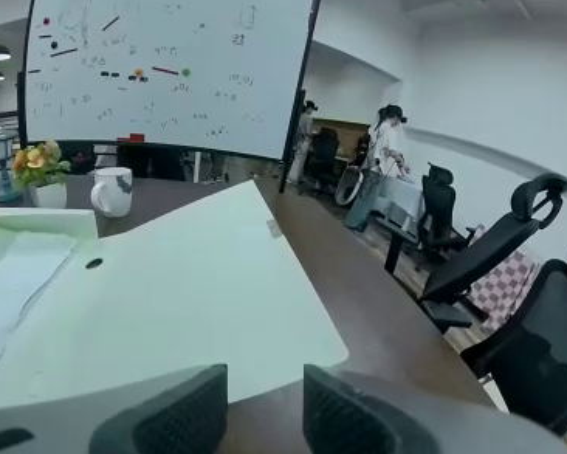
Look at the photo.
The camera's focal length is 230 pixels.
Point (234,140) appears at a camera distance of 957 millimeters.
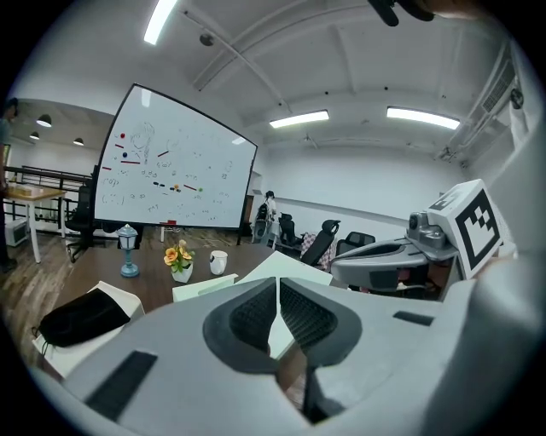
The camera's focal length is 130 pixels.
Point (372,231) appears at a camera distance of 2519 millimeters.
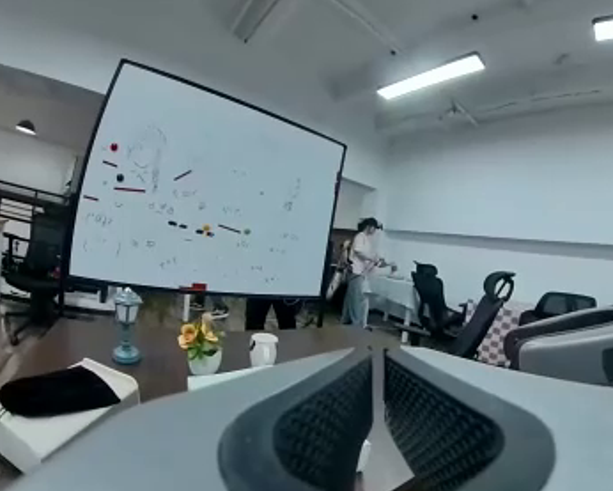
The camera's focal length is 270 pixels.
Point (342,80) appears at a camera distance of 3435 millimeters.
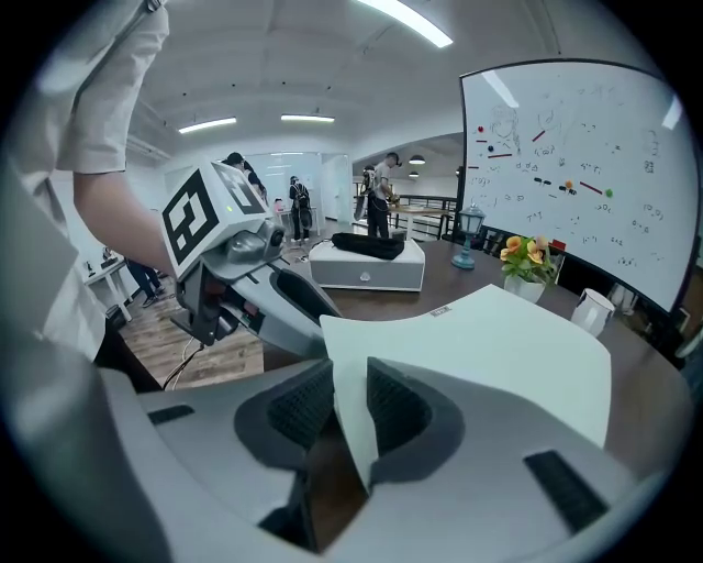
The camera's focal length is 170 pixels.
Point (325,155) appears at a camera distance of 4603 millimeters.
